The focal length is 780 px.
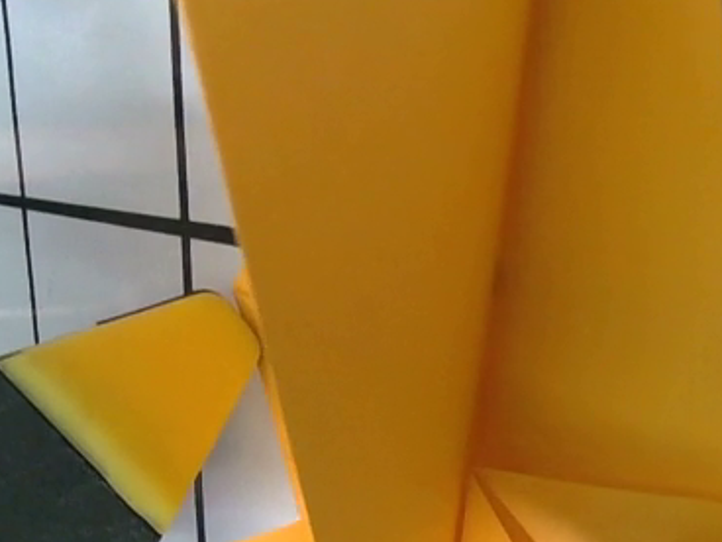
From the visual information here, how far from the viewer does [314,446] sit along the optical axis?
0.090 m

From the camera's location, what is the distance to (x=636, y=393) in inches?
3.80

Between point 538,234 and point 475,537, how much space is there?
4.8 centimetres

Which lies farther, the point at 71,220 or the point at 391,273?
the point at 71,220

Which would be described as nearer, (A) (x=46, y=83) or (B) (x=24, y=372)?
(B) (x=24, y=372)

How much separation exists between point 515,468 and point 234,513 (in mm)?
89

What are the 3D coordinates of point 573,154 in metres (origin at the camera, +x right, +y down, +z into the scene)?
(0.028, -0.015, 0.100)

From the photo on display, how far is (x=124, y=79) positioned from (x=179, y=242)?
0.141 feet

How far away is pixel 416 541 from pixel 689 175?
6.3 cm

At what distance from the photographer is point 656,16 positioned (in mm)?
90

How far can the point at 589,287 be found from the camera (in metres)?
0.101

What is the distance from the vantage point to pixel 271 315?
0.264 feet

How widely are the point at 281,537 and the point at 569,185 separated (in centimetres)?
10.1

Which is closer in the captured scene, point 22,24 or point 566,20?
point 566,20

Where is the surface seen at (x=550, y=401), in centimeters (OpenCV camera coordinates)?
(2.7, 1.8, 10.7)

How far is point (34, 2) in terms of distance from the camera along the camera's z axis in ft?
0.754

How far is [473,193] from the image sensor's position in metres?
0.098

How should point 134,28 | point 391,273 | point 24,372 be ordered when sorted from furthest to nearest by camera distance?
point 134,28
point 24,372
point 391,273

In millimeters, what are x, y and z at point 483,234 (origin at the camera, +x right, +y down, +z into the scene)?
(16, -5, 102)

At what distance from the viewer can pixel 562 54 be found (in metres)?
0.100

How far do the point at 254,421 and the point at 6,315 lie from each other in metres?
0.152

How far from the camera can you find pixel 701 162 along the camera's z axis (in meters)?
0.088

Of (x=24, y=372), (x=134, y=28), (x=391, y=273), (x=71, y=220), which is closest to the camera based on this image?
(x=391, y=273)
